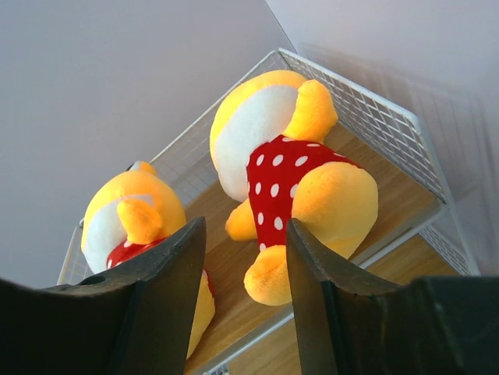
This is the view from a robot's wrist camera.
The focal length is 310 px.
left/right shift for the yellow toy at (273, 162):
Right 1.6 cm.
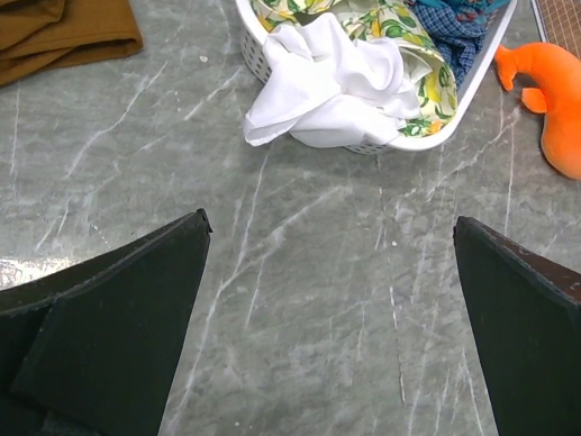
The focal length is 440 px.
left/right shift for the brown cloth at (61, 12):
Left 21.2 cm.
